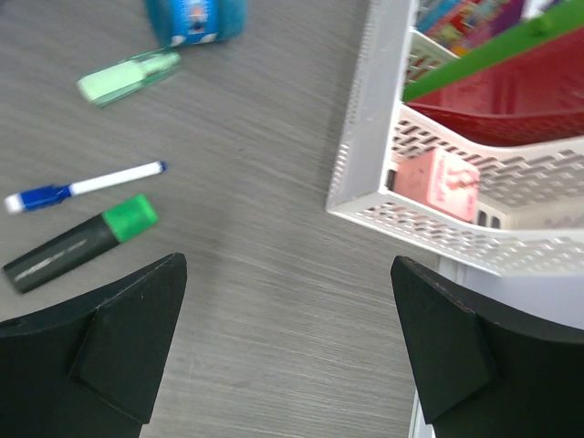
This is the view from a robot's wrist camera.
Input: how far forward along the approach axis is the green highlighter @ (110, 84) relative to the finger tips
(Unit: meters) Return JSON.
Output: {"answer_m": 0.183}
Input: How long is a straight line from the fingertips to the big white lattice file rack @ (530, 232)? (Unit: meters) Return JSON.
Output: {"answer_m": 0.238}
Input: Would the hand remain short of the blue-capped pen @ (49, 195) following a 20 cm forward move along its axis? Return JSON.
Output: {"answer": false}
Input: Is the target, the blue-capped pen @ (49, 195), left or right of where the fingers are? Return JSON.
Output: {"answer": "left"}
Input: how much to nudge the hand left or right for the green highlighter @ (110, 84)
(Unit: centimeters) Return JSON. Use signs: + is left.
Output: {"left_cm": 14.5}
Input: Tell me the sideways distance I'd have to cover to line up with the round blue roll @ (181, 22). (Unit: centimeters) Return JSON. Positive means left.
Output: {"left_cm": 8.6}
